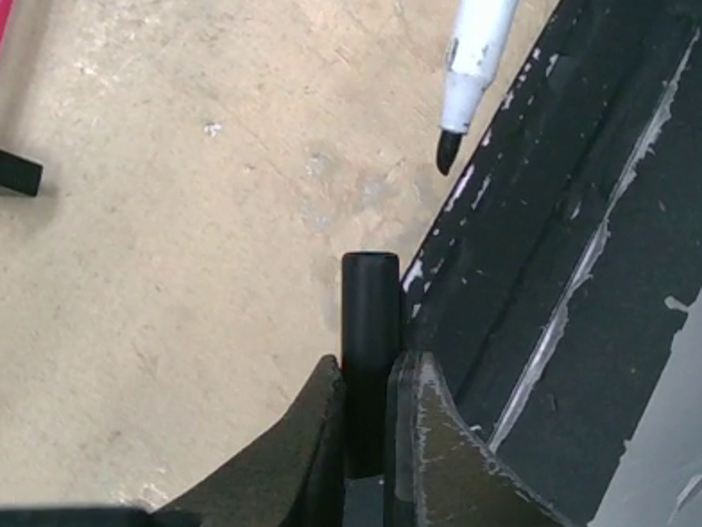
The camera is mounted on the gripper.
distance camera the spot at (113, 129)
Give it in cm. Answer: 31.5 centimeters.
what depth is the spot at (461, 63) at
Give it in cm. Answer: 11.0 centimeters.
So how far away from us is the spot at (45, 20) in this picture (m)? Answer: 0.321 meters.
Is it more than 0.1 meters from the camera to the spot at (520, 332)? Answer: Yes.
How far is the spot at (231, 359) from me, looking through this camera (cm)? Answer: 30.4 centimeters.
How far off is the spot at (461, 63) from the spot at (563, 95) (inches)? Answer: 9.2 inches.
